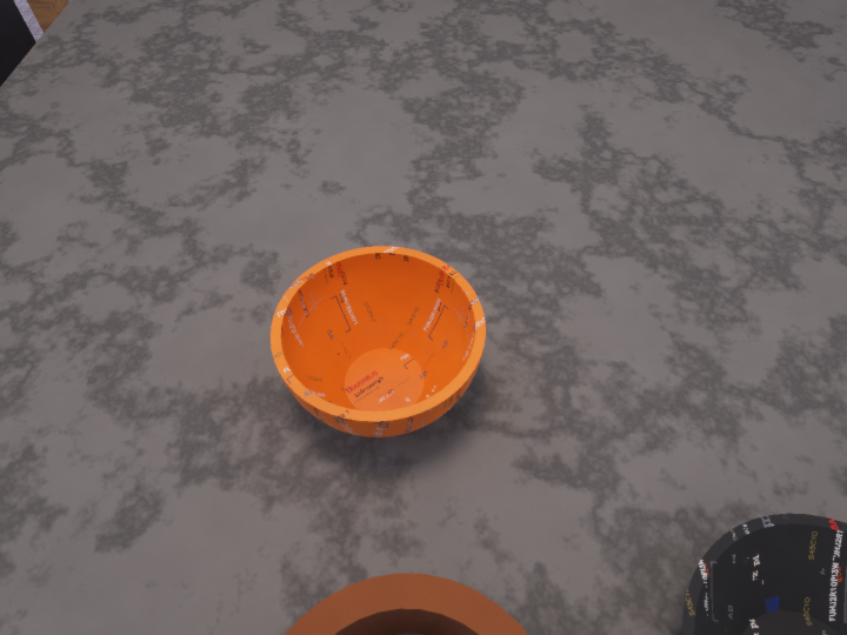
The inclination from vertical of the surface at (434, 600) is 90°.
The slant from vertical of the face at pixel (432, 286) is 12°.
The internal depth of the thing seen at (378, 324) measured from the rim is 48 mm.
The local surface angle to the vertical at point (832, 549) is 41°.
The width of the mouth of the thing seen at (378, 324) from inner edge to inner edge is 83 mm.
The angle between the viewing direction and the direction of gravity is 36°.
